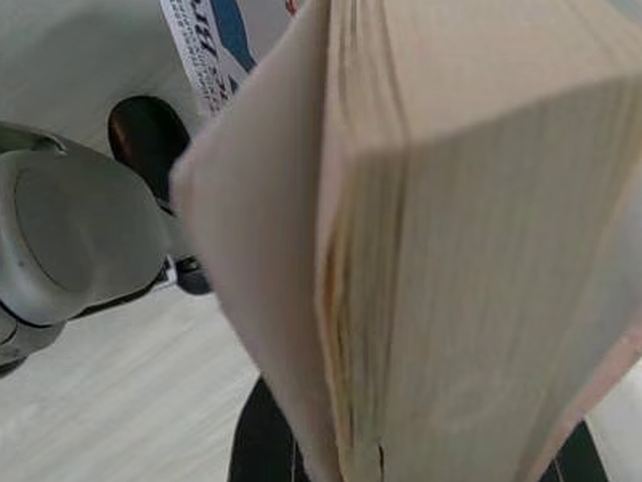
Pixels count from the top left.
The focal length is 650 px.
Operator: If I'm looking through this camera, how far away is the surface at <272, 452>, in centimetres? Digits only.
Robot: 6.9
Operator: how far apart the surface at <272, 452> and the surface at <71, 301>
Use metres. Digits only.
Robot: 0.279
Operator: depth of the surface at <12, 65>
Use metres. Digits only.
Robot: 0.589
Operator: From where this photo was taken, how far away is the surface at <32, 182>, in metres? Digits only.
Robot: 0.284
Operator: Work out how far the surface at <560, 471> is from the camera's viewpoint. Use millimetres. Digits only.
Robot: 69
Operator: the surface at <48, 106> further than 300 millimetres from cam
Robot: yep
